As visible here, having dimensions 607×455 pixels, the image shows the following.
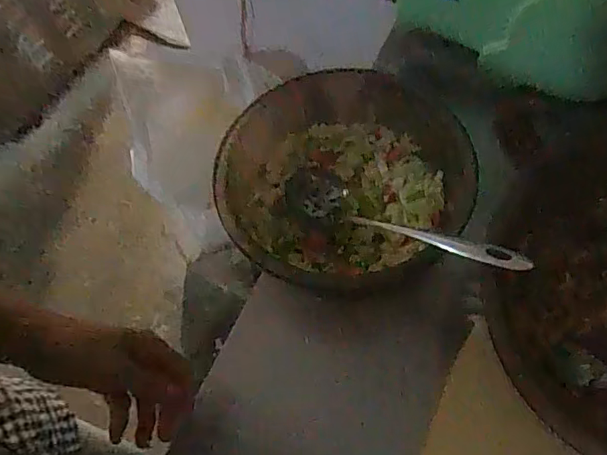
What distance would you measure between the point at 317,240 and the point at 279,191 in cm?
7.2

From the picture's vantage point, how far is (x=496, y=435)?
1.524 ft

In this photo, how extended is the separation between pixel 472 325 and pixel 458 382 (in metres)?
0.067

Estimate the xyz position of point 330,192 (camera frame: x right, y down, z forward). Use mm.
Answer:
(31, -41, 595)

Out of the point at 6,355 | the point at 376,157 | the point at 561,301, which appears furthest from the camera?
the point at 376,157

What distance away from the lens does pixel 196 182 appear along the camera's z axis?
1.482m

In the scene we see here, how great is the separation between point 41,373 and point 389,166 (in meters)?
0.379

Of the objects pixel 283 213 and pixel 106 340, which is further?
pixel 283 213

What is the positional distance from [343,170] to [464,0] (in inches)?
9.31

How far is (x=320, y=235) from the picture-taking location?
582 millimetres

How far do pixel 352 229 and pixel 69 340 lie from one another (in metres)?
0.284

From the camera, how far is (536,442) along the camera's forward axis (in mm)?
449

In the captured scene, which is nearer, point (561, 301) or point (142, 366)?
point (142, 366)

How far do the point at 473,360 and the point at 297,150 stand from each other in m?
0.305

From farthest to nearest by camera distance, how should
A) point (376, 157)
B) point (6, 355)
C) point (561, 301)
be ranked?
point (376, 157), point (561, 301), point (6, 355)

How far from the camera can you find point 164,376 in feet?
1.547

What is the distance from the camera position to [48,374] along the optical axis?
450 mm

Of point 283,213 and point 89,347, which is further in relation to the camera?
point 283,213

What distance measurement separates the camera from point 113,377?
1.525 ft

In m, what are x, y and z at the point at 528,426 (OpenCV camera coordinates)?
(0.207, 0.184, 0.458)

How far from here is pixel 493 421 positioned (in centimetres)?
47.1

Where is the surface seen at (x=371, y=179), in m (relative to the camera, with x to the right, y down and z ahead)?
(0.077, -0.054, 0.581)

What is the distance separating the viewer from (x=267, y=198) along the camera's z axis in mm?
596
